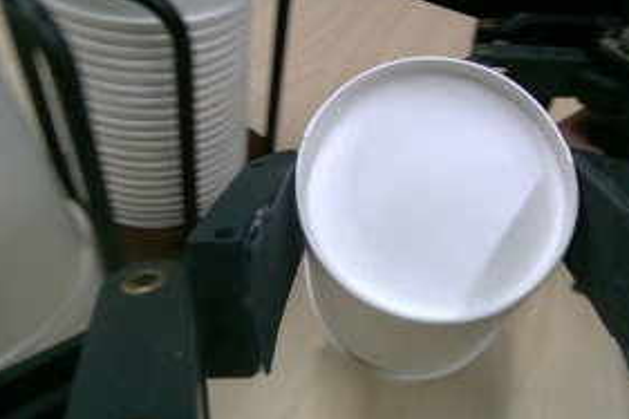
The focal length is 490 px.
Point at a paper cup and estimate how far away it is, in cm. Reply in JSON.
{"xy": [435, 175], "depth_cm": 9.2}
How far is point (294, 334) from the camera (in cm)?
20.1
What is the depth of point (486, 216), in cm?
9.0
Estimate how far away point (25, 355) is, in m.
0.127
